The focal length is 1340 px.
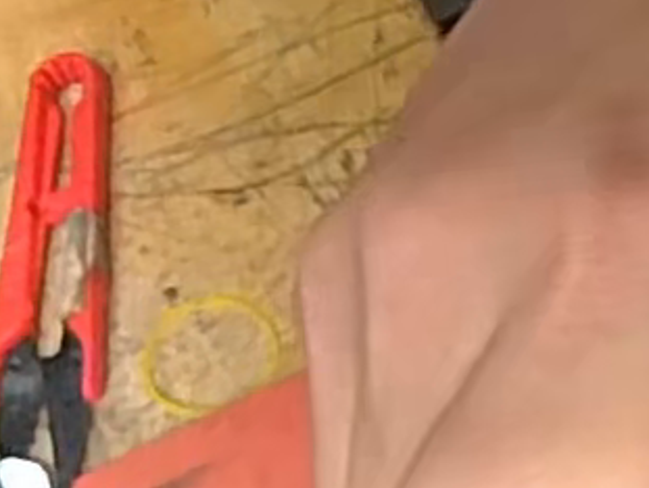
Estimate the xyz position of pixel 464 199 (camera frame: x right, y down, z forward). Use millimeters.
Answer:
(15, -5, 145)

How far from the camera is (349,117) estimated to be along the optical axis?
30.2cm

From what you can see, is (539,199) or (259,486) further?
(259,486)

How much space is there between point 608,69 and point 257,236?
14.9 centimetres

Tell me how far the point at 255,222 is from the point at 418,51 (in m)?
0.056

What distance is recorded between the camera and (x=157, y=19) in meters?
0.322

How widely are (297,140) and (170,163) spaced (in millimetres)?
29

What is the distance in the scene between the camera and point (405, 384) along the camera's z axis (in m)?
0.144

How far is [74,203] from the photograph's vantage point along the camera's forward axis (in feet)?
0.966

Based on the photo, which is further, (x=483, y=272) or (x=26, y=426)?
(x=26, y=426)

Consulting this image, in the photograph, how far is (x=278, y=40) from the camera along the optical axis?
0.314 meters

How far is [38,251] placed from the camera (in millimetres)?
291

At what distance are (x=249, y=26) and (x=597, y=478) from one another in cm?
21.3

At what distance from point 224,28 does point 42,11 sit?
0.047 meters

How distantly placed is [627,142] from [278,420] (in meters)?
0.143

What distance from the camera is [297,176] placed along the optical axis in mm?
297

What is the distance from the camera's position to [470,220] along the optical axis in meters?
0.143

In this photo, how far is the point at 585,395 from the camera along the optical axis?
124 millimetres

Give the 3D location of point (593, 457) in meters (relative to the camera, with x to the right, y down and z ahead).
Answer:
(0.025, 0.020, 0.122)

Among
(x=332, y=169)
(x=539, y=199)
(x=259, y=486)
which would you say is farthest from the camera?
(x=332, y=169)

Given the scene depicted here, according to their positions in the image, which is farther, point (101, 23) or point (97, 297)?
point (101, 23)

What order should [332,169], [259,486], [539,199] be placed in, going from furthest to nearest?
[332,169] > [259,486] > [539,199]

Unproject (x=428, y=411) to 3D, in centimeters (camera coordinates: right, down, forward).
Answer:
(1.1, 1.8, 14.1)
